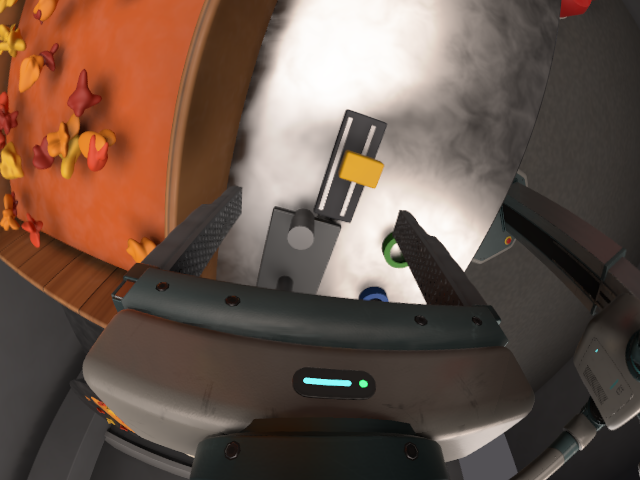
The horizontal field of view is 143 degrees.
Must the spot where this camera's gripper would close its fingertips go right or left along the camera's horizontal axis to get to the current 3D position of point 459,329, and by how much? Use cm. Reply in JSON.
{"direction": "right", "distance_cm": 4.6}

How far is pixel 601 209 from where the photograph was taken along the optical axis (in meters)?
1.264

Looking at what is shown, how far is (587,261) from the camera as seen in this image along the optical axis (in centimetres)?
49.6

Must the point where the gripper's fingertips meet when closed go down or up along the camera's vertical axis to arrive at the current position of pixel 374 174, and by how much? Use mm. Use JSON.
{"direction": "up", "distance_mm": 58}

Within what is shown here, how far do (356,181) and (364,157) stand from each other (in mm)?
32

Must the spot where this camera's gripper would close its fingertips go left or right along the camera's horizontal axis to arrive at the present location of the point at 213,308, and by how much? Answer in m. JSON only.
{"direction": "left", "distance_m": 0.030}

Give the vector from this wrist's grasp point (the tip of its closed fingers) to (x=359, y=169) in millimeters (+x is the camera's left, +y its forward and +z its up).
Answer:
(-48, 98, 63)

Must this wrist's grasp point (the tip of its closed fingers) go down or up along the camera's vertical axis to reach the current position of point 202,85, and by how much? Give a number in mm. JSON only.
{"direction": "up", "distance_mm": 112}

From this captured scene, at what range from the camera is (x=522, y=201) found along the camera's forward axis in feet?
2.739

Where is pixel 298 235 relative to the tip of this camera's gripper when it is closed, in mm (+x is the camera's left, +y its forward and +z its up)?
(29, 138, -18)

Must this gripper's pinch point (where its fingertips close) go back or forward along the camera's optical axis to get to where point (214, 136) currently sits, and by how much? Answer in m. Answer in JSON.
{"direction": "forward", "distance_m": 0.050}

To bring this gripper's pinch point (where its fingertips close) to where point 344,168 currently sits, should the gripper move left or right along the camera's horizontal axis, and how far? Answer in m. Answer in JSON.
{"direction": "right", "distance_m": 0.030}

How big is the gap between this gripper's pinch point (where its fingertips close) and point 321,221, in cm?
18.6

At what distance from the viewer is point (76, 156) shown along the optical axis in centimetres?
26.4

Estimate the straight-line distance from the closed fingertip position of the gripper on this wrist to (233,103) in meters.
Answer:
0.193

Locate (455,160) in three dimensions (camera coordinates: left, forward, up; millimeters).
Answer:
(-215, 355, 126)

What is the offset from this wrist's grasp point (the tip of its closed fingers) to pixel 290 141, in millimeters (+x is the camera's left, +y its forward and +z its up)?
(42, 142, 118)

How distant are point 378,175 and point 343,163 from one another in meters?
0.046

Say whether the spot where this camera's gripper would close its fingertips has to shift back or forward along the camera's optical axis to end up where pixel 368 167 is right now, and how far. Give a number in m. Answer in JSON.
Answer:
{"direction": "forward", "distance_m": 0.097}

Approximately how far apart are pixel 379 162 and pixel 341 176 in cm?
5.1
